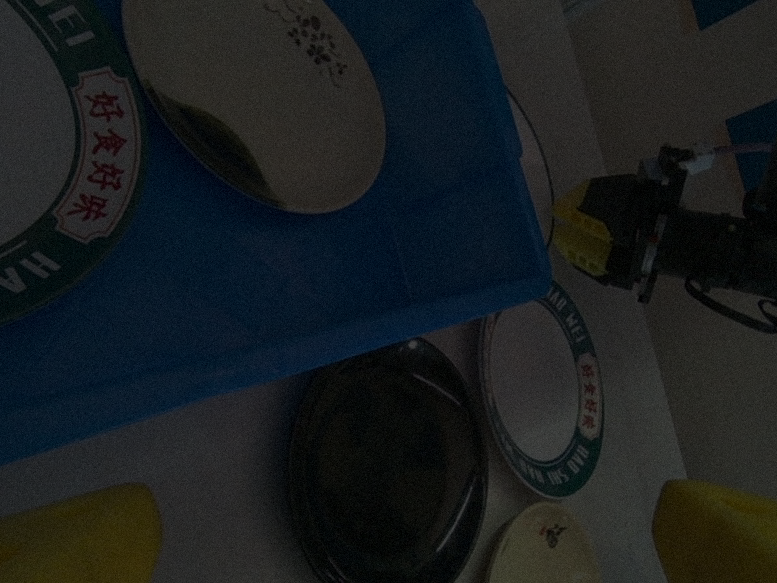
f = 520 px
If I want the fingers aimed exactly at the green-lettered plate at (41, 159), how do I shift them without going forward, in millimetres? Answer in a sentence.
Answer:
Centering the claw on the green-lettered plate at (41, 159) means moving it 134 mm left and 42 mm up.
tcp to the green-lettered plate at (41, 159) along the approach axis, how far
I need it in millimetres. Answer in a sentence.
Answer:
Ignoring sideways offset, the green-lettered plate at (41, 159) is ahead of the fingertips along the gripper's pointing direction by 125 mm.
